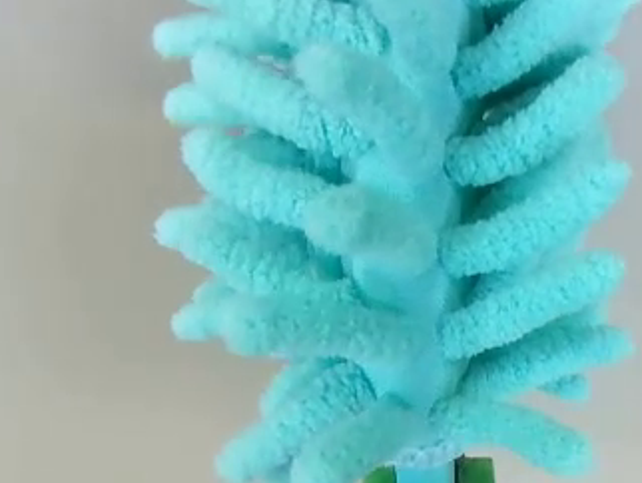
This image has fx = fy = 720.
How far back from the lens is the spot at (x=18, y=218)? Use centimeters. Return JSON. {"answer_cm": 18.5}
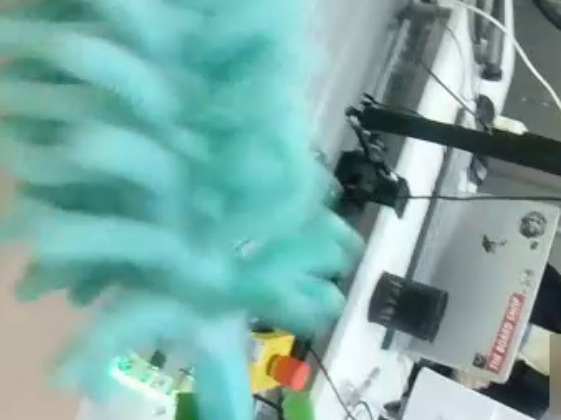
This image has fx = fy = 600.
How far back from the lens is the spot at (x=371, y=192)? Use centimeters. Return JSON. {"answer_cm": 84.2}
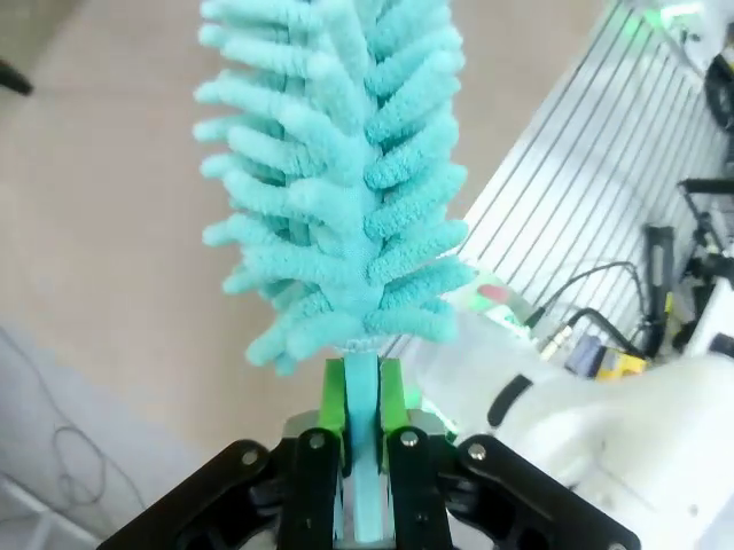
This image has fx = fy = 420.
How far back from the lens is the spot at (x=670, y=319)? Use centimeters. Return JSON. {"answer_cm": 60.4}
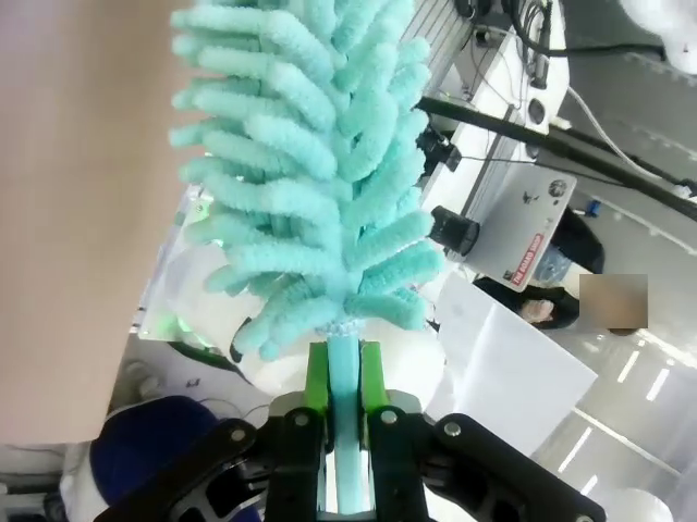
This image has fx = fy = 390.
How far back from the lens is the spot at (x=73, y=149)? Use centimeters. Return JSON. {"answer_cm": 26.9}
